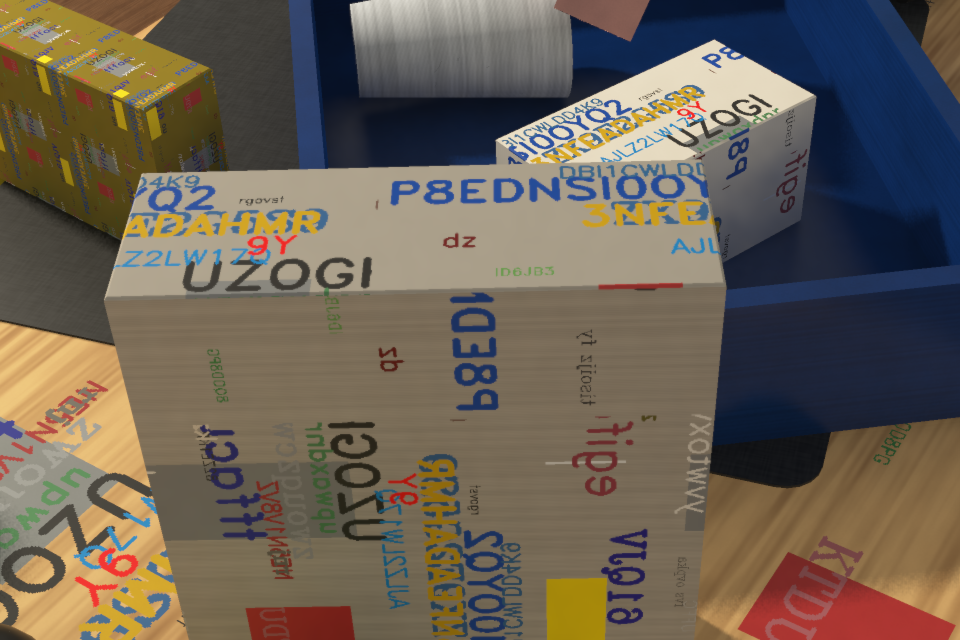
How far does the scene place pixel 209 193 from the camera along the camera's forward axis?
0.445m

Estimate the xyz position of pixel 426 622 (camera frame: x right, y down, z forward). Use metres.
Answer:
(-0.017, 0.099, 0.499)

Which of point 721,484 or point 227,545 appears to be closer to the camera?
point 227,545

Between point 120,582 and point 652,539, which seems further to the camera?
point 120,582

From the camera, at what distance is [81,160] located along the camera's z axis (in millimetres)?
743

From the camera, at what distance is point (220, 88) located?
0.869 meters

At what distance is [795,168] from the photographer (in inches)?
28.55

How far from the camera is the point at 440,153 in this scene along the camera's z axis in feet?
2.647

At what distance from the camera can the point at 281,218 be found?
43.5 centimetres

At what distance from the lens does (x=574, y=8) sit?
776 mm

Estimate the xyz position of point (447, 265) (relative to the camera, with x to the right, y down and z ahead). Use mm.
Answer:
(-9, -15, 416)

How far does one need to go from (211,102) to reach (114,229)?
90 mm

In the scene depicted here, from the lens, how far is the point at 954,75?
0.856 metres

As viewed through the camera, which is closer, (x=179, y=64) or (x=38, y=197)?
(x=179, y=64)

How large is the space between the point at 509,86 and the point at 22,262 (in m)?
0.266

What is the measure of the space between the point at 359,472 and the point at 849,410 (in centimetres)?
26.5
